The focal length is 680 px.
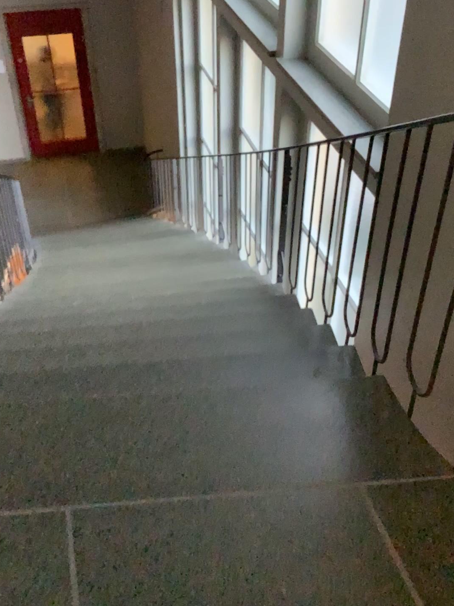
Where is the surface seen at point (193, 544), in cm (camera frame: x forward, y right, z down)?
(165, -8, 57)

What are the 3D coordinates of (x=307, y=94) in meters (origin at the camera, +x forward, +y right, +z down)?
(3.86, 0.47, -1.21)

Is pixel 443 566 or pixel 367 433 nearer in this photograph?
pixel 443 566

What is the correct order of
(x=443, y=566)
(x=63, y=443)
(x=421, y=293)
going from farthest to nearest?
(x=421, y=293) → (x=63, y=443) → (x=443, y=566)

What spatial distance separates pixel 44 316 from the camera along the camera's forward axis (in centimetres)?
338

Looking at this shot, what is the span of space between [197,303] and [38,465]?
1.75 meters

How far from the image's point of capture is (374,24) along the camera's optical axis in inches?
129

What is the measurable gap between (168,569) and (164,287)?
2509mm

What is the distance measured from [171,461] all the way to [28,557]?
1.34 ft

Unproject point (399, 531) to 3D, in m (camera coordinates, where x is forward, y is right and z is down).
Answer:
(1.66, 0.42, 0.55)

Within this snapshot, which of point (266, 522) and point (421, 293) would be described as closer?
point (266, 522)

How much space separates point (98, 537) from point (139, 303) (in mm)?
1984

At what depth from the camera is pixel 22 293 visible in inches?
158

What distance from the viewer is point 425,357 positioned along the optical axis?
2.66 meters

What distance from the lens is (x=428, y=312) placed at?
257 centimetres

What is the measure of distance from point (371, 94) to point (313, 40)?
689 mm

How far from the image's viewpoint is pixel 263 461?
183 cm

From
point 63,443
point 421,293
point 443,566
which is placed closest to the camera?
point 443,566

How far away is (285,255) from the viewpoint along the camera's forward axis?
3.67m

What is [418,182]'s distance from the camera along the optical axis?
2.51 m

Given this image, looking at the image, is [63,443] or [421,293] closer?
[63,443]

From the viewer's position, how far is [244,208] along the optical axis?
189 inches

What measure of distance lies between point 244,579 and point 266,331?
1.34 m
